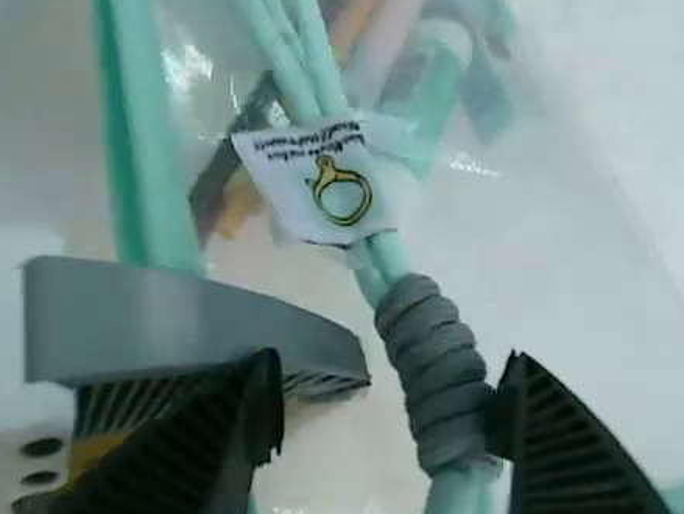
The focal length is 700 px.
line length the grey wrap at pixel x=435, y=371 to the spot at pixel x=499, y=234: 132 mm.
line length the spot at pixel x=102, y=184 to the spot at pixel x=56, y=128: 26 mm.
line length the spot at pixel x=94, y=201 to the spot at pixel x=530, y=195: 165 mm.
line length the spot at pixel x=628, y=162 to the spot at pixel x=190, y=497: 232 mm.
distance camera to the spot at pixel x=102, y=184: 267 mm.
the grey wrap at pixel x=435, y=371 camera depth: 140 mm.
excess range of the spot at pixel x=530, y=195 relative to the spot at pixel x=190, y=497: 171 mm.
